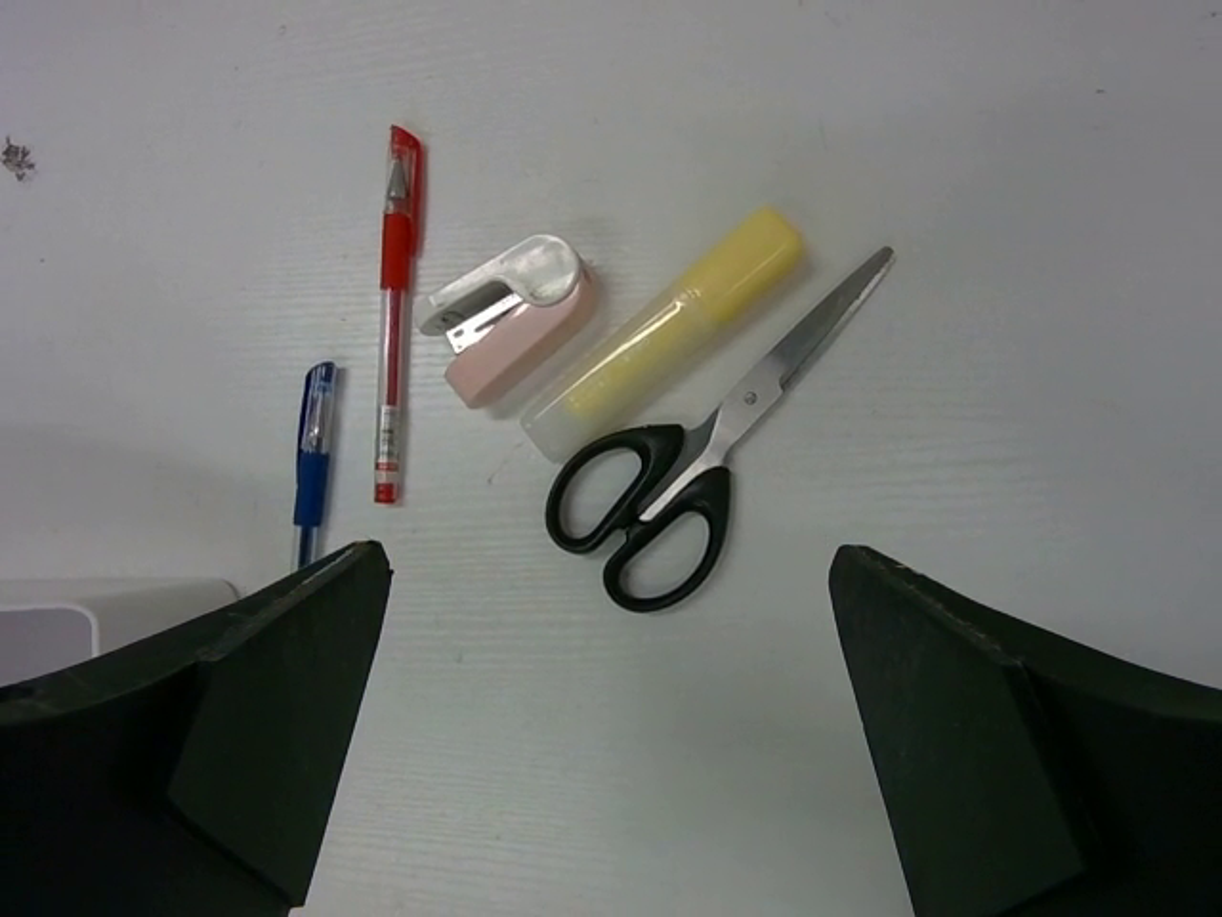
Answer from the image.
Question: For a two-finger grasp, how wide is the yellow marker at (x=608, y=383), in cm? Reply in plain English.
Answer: The yellow marker at (x=608, y=383) is roughly 2.5 cm across.

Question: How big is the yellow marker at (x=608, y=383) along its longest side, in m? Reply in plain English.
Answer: The overall length of the yellow marker at (x=608, y=383) works out to 0.117 m.

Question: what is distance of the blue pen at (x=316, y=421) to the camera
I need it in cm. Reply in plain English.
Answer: Looking through the camera, the blue pen at (x=316, y=421) is about 29.5 cm away.

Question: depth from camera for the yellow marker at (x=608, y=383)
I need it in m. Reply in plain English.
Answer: The estimated depth of the yellow marker at (x=608, y=383) from the camera is 0.266 m.

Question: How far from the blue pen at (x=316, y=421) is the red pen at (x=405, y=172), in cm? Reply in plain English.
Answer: A straight line from the red pen at (x=405, y=172) to the blue pen at (x=316, y=421) would be 10.4 cm long.

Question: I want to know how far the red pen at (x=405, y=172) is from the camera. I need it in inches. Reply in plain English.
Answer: In camera coordinates, the red pen at (x=405, y=172) has a depth of 11.6 in.

